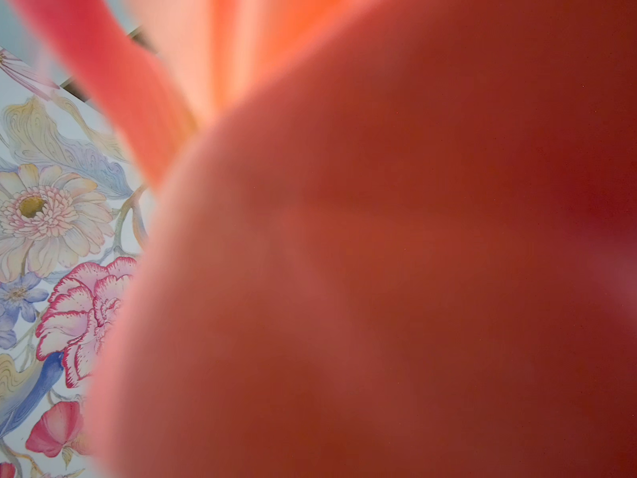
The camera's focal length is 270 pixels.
[request] Between the spot at pixel (x=119, y=153) and the spot at pixel (x=296, y=449), which is further from where the shot was taken?
[reply] the spot at pixel (x=119, y=153)
[request] Do you think the spot at pixel (x=90, y=145) or the spot at pixel (x=20, y=320) is closer to the camera?
[reply] the spot at pixel (x=20, y=320)
[request] Estimate how far the spot at pixel (x=90, y=145) lies from the spot at pixel (x=119, y=153) in the physical scene. (in cm)
[reply] 4 cm
[request] What's the distance to the spot at pixel (x=16, y=271) from the camera position? (in cm)
[reply] 24 cm
[request] camera to the spot at pixel (x=24, y=140) distance pls
(in cm)
[reply] 26 cm
[request] What's the distance to the spot at pixel (x=65, y=169) from the camera position? (in cm)
[reply] 30 cm
[request] How long would a straight line from the spot at pixel (x=296, y=449) to the spot at pixel (x=24, y=140) be? (in cm)
[reply] 40 cm
